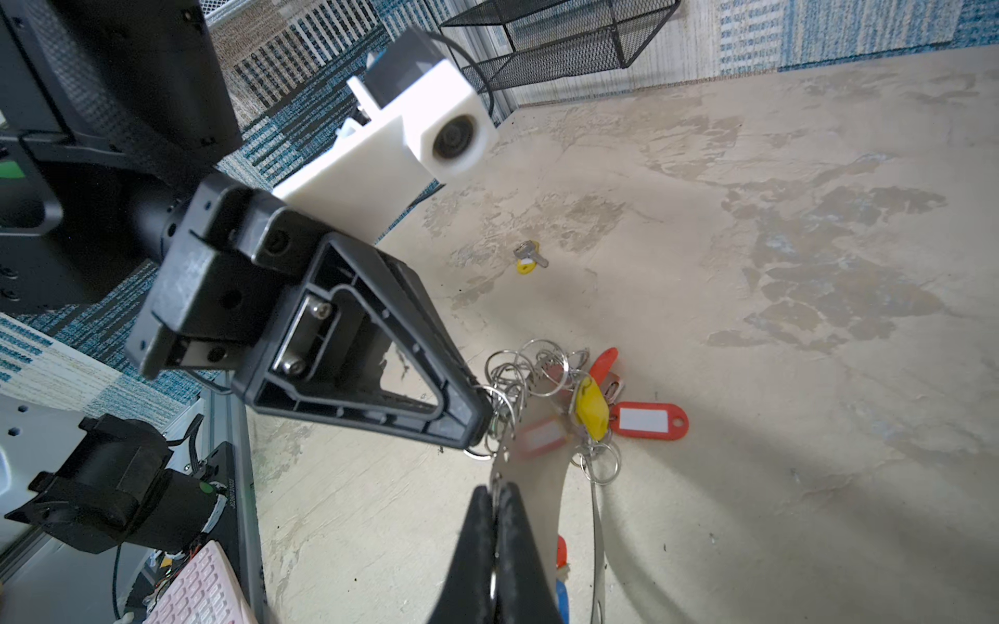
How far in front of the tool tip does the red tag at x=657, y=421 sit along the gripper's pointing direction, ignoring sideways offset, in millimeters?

110mm.

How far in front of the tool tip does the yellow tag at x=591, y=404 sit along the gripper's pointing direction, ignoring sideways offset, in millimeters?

111mm.

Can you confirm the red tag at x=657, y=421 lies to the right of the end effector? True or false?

True.

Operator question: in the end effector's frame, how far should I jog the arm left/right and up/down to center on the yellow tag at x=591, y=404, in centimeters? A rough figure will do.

Right by 6cm and down by 6cm.

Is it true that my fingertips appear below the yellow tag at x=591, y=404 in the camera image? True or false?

True.

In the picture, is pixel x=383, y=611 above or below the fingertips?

Below.

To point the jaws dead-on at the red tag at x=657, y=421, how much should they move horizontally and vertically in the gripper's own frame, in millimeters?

Right by 109mm and down by 78mm.

